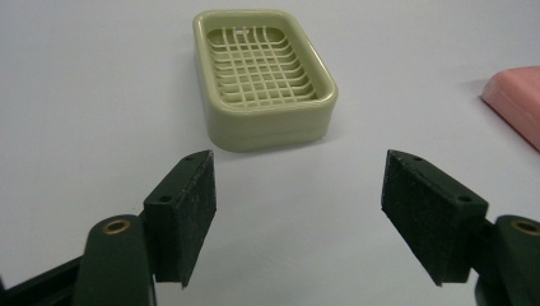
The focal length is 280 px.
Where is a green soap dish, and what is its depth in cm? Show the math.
Pixel: (269, 86)
Edges: (202, 85), (324, 66)
Size in the image = √((324 - 202)² + (85 - 66)²) = 123 px
Real size ≈ 8.6 cm
Depth = focal length × real size / size in the image = 280 × 8.6 / 123 = 19.6 cm
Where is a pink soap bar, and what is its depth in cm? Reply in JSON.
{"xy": [511, 93], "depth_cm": 22.0}
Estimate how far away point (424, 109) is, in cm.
22.9
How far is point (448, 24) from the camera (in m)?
0.327
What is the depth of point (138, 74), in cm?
21.7
